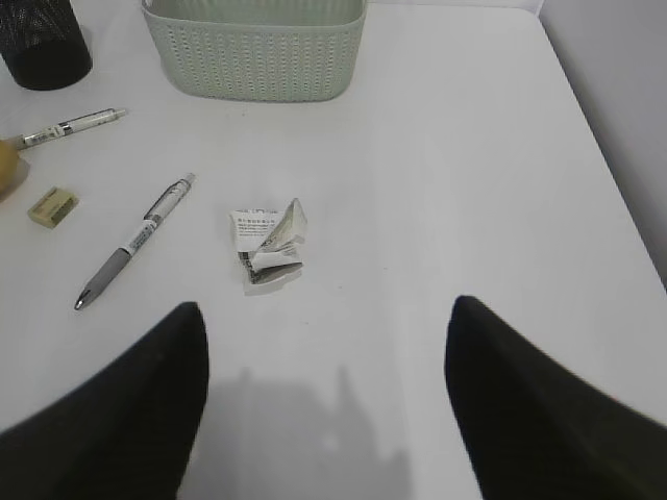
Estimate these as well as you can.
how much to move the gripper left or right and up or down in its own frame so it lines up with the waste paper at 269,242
1.7 inches to the left and 3.8 inches down.
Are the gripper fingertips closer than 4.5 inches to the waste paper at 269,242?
No.
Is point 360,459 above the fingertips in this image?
No.
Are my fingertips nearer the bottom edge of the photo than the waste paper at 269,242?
Yes.
